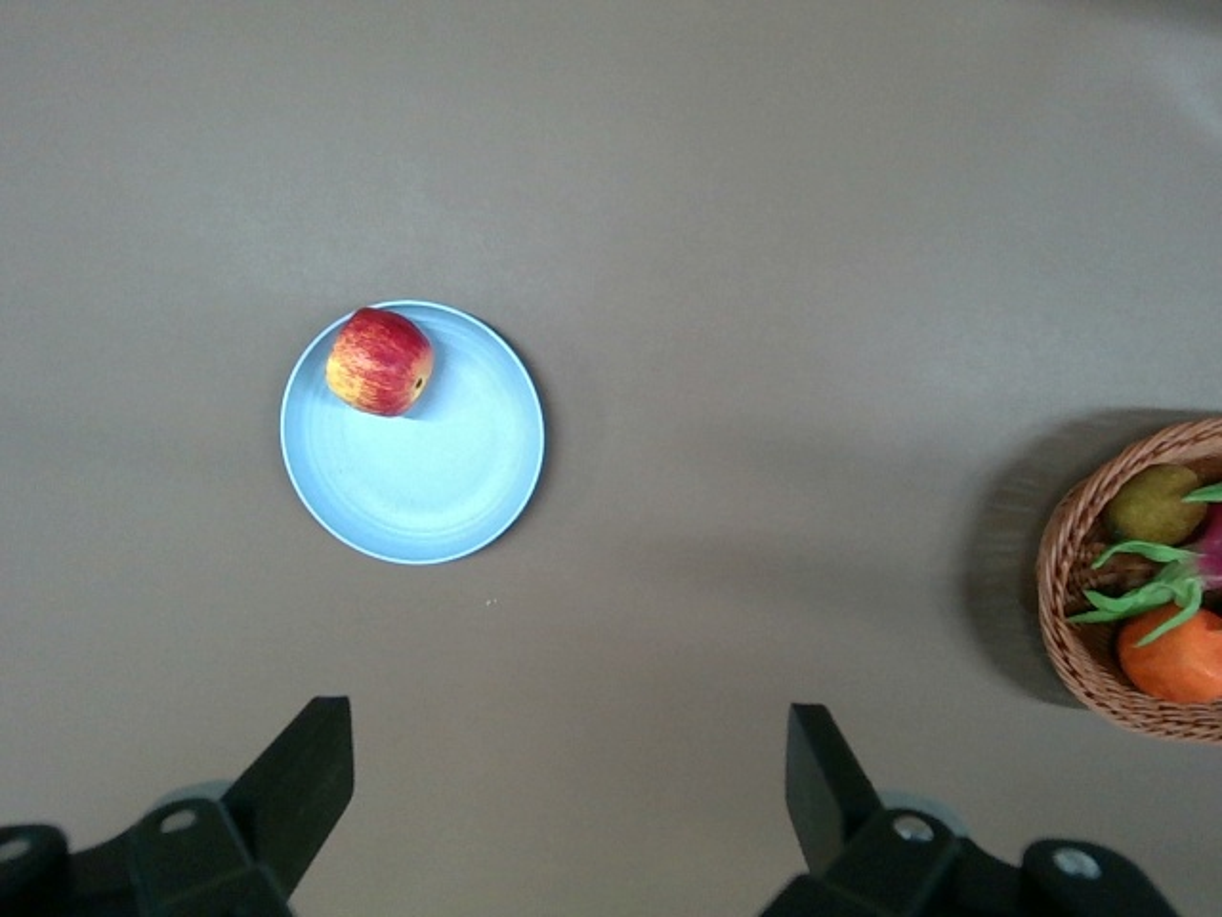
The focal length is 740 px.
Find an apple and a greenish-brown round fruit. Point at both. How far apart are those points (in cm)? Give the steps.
Apple: at (379, 363), depth ≈ 50.3 cm
Greenish-brown round fruit: at (1148, 511), depth ≈ 52.9 cm
Difference across the image ≈ 55.5 cm
Depth difference = 52.9 - 50.3 = 2.6 cm
Straight-line distance = √(difference across the image² + depth difference²) = √(55.5² + 2.6²) = 55.6 cm
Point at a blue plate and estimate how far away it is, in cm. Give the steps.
Location: (422, 486)
Edges: (281, 432), (543, 432)
Apparent span = 543 - 281 = 262 px
Real span ≈ 20.0 cm
Depth = focal length × real span / apparent span = 740 × 20.0 / 262 = 56.5 cm
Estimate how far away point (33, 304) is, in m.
0.569
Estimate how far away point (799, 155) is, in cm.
54.9
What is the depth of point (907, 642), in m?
0.606
